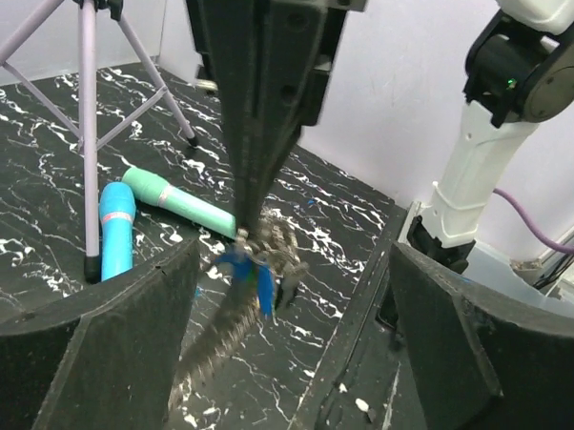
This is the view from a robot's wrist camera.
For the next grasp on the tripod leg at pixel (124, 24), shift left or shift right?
Left, no doubt.
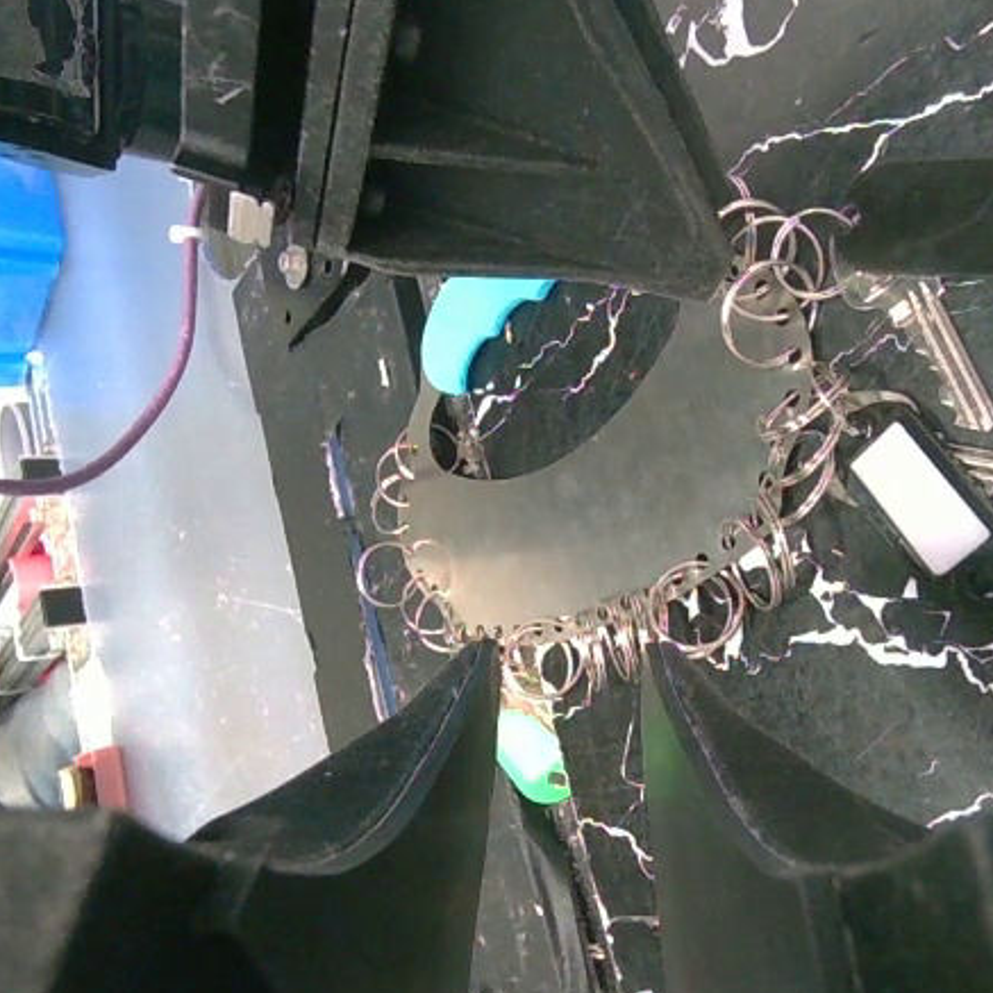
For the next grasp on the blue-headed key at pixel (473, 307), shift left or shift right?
Left, no doubt.
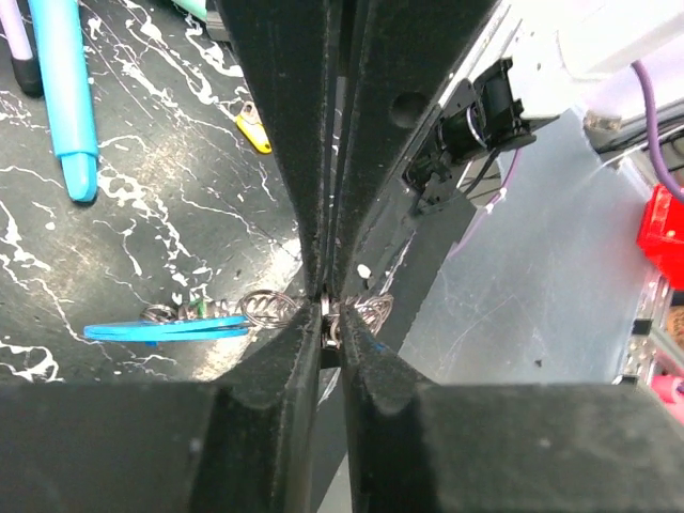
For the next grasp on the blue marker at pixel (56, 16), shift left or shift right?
Left, no doubt.
